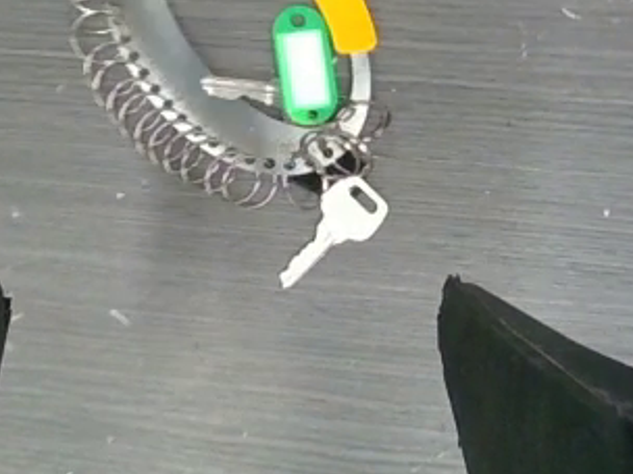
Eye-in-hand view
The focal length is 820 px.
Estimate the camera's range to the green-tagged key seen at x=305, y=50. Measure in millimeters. Around 327 millimeters.
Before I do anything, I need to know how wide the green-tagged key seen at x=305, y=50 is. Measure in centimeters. About 2.3 centimeters, judging by the image.
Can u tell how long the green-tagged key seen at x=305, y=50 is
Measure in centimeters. I make the green-tagged key seen at x=305, y=50 about 4.9 centimeters.
